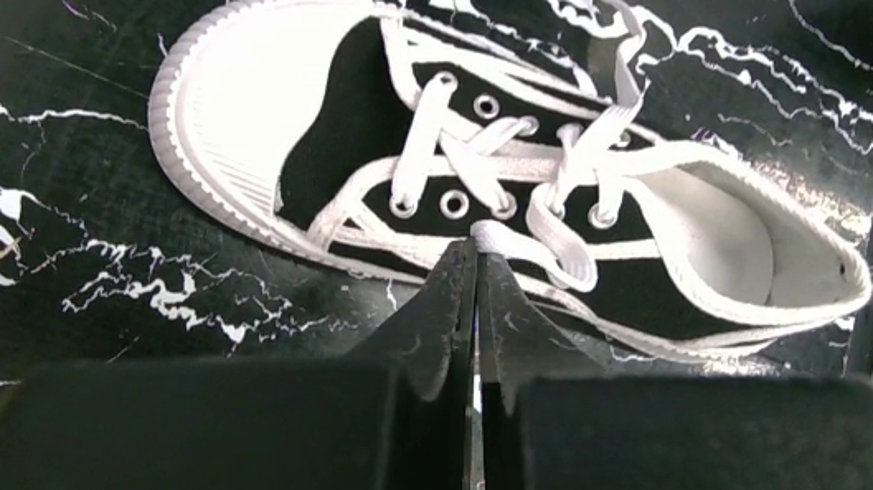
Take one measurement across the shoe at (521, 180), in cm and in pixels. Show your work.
True size ≈ 23.7 cm
Opposite edges: (157, 77), (868, 280)
Apparent size = √((868 - 157)² + (280 - 77)²) = 739 px
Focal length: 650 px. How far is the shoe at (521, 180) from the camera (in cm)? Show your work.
Distance from the camera = focal length × true size / apparent size = 650 × 23.7 / 739 = 20.8 cm
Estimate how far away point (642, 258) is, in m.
0.196
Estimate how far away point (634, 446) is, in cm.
3.2
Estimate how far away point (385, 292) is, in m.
0.243
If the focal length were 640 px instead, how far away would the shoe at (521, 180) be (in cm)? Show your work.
Distance from the camera = focal length × true size / apparent size = 640 × 23.7 / 739 = 20.5 cm
